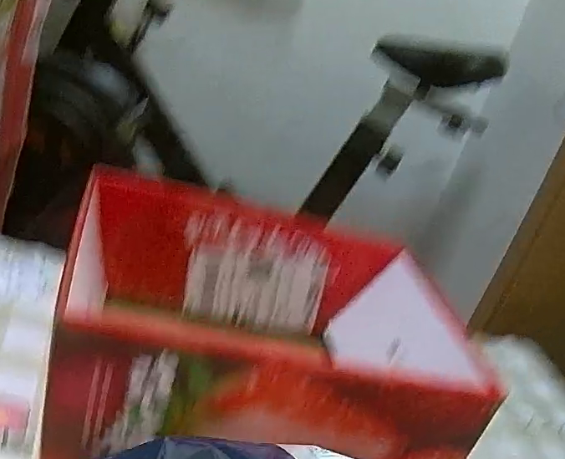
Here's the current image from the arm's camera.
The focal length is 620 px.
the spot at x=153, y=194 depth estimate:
53.9 centimetres
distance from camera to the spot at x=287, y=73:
142.4 centimetres
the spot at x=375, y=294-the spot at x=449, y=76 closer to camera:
the spot at x=375, y=294
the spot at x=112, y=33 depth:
113.9 centimetres
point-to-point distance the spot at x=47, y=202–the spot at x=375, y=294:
87.0 centimetres
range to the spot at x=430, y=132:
144.4 centimetres
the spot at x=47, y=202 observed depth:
123.9 centimetres
